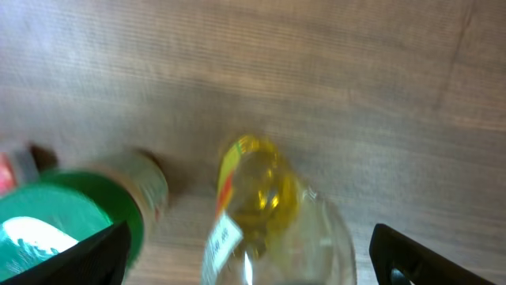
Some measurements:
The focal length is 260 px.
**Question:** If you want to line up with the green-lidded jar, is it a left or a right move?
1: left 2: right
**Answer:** 1

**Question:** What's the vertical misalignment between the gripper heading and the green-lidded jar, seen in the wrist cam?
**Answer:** 0.3 cm up

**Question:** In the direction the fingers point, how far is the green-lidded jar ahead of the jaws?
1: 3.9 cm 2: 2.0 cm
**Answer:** 2

